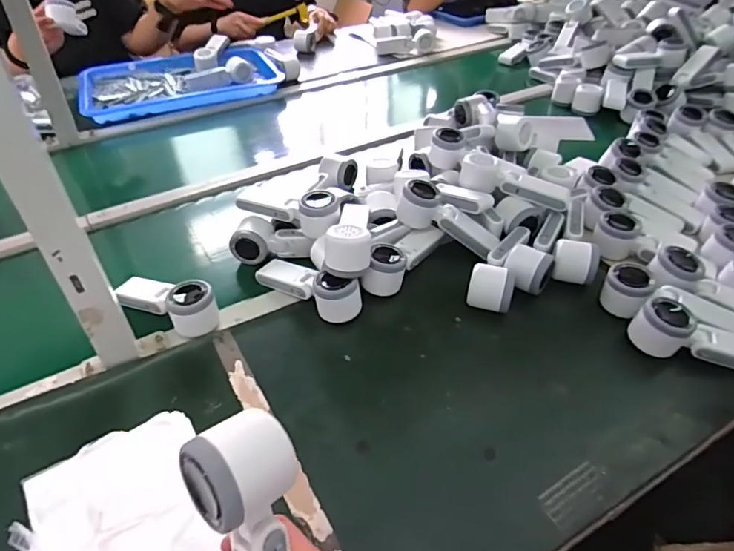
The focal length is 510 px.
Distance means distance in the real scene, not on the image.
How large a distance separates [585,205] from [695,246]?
0.163 meters

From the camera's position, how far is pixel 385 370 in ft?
1.976

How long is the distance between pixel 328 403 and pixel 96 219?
553 mm

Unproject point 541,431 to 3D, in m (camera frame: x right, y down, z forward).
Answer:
(0.180, 0.161, 0.530)

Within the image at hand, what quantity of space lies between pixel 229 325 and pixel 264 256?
131 millimetres

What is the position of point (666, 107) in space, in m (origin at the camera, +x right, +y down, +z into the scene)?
(0.615, -0.346, 1.050)

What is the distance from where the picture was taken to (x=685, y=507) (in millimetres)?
1194

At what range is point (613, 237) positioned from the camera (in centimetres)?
74.5

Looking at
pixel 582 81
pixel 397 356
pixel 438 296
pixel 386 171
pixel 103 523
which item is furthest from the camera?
pixel 582 81

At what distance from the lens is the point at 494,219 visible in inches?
30.21

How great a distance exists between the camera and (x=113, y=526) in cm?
41.6

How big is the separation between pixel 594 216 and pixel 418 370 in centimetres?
38.3

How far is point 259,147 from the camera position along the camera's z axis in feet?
6.734

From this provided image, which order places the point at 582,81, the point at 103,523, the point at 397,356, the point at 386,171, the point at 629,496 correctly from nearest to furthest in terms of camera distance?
the point at 103,523 < the point at 629,496 < the point at 397,356 < the point at 386,171 < the point at 582,81

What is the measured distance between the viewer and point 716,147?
0.945m

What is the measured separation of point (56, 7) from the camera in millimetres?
1075

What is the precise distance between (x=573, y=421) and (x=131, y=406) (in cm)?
48.3

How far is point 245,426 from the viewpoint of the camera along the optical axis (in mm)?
308

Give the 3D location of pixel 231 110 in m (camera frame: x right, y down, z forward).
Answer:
(-0.337, -0.411, 1.243)

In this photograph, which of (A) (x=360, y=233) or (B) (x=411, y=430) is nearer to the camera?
(B) (x=411, y=430)

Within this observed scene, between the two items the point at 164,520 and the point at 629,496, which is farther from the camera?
the point at 629,496

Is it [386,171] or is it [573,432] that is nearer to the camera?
[573,432]

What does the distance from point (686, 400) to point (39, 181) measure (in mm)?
705
